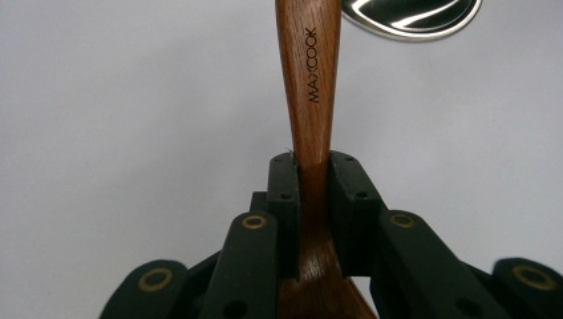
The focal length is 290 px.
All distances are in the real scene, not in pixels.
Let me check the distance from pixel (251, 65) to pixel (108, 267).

15.3 centimeters

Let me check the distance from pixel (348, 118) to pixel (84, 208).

17.2 centimeters

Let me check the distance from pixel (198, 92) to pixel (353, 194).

14.9 centimeters

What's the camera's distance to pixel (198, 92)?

19.3 centimeters

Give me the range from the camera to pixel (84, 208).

16.5 centimeters

